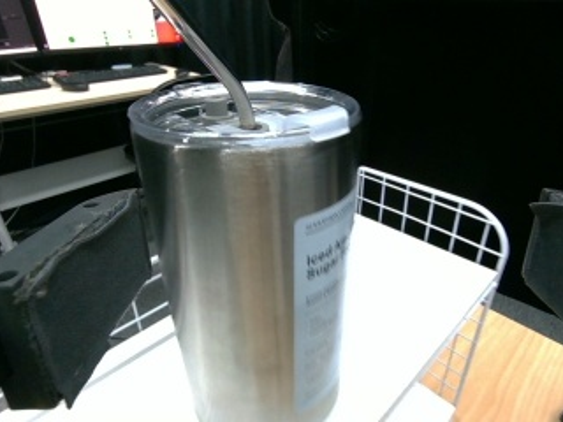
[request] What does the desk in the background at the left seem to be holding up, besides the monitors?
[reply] Dark keyboards
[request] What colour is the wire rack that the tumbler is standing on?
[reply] White
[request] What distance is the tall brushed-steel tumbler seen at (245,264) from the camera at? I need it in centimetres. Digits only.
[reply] 13.1
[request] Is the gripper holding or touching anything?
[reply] No, its jaws are open on either side of the tumbler and don't seem to be gripping it.
